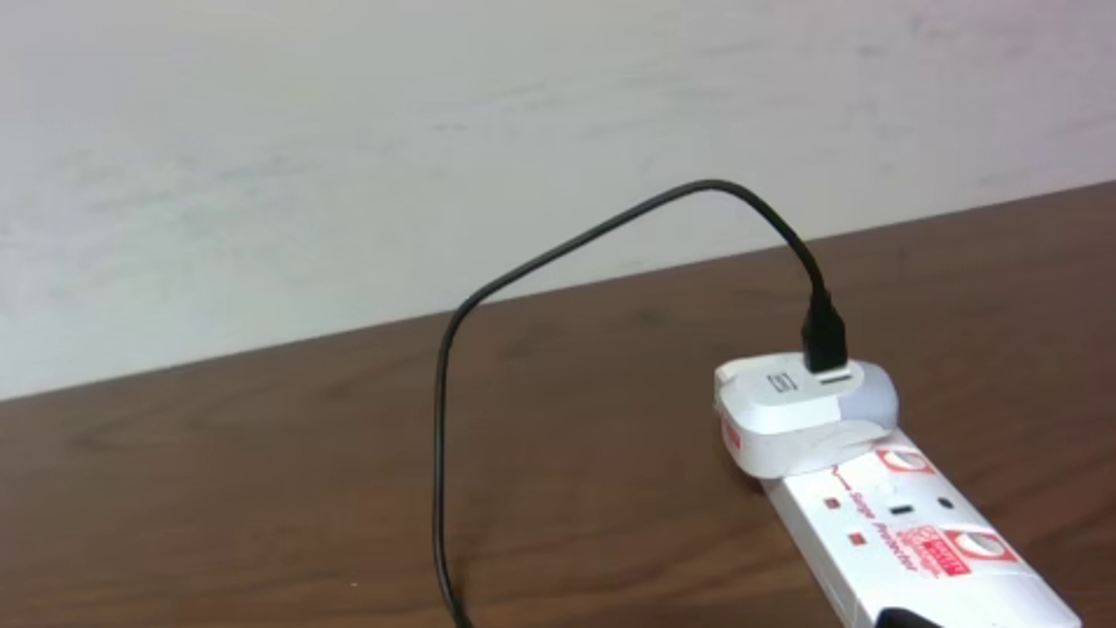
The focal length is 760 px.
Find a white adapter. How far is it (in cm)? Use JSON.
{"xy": [804, 419], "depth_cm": 31.6}
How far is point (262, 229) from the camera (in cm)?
59.2
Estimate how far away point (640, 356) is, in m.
0.486
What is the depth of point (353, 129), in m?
0.552
